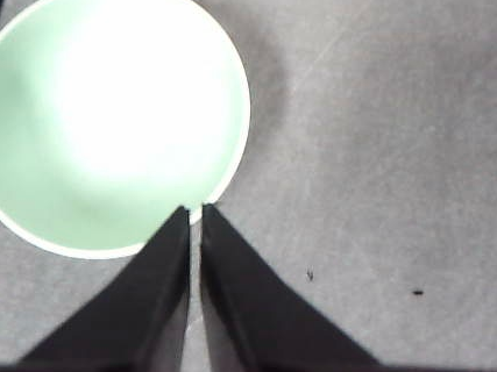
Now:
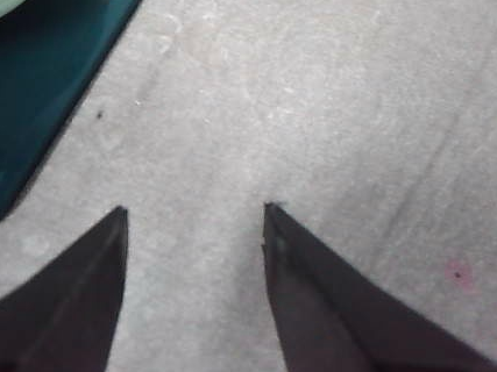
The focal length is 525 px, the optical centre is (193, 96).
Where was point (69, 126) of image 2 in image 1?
out of view
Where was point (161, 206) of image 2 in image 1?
[19, 260]
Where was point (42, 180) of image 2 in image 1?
out of view
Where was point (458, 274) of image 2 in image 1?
hidden
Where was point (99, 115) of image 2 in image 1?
out of view
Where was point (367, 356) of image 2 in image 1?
on the gripper
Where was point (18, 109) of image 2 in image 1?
out of view
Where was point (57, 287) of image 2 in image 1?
on the gripper
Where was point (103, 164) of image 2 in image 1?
out of view
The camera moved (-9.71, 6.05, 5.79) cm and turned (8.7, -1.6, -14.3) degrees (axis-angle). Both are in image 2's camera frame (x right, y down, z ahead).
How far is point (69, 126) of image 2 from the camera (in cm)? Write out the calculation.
Same point in image 1: out of view, so can't triangulate
Depth by eye ≈ 23.0 cm
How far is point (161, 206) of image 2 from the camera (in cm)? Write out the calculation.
Same point in image 1: (19, 260)
Lens distortion: small
With the camera's turn undone = (19, 260) rotated by (-8.7, 1.6, 14.3) degrees = (-21, 300)
Parallax in x = -21 - 161 = -182 px
Pixels from centre = -21 - 193 = -214 px
Depth = (focal length * move right - pixels from centre * move ahead) / parallax = (525 * (-9.71) - (-214) * 5.79) / (-182) = (-5097.75 - (-1239.06)) / (-182) = -3858.69 / (-182) = 21.2 cm
